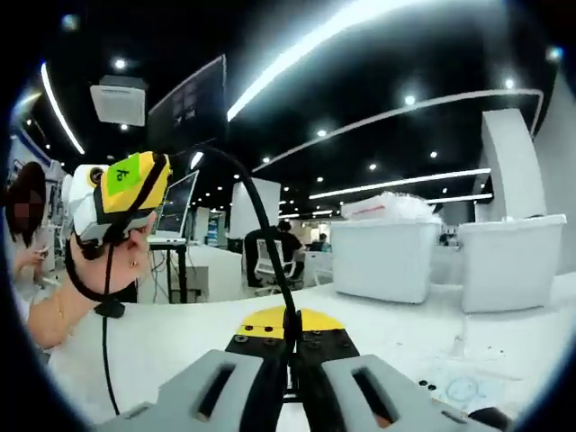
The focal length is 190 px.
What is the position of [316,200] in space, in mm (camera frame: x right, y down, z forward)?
(549, -498, 5728)

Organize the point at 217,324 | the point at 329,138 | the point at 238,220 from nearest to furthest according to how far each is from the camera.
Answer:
1. the point at 217,324
2. the point at 329,138
3. the point at 238,220

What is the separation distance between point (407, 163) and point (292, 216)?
11.653 ft

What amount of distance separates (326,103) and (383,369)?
10.082ft

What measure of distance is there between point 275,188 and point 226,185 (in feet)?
4.98

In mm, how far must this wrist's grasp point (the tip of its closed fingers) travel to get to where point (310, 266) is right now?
3004

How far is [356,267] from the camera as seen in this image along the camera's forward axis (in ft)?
2.14

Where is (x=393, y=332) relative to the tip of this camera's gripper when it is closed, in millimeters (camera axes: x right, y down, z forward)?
(207, 209, 207)

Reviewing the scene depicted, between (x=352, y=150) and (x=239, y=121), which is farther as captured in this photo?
(x=352, y=150)

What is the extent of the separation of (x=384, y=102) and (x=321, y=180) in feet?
11.03

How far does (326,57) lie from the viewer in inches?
64.92

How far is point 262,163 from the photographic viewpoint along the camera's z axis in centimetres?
464.9

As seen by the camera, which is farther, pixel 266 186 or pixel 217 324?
pixel 266 186

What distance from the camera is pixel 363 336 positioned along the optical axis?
0.34 meters

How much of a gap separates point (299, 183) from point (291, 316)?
19.249ft

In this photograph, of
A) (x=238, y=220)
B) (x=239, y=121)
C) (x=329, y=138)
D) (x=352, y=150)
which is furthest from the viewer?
(x=238, y=220)

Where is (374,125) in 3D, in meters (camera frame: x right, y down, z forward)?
(1.367, -1.628, 2.922)

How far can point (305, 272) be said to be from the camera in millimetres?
3107

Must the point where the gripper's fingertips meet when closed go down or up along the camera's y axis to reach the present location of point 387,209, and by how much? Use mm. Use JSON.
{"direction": "up", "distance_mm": 80}

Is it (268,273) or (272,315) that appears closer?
(272,315)

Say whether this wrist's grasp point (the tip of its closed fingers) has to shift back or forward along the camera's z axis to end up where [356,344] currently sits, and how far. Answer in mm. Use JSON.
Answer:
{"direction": "forward", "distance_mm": 181}

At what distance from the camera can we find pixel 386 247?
565 mm

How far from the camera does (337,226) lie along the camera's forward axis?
2.329 feet

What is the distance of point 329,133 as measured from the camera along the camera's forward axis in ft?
9.99

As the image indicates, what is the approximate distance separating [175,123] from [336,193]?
17.057ft

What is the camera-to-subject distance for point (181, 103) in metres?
0.59

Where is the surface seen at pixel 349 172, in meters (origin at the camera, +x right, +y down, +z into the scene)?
(1.366, -1.179, 4.836)
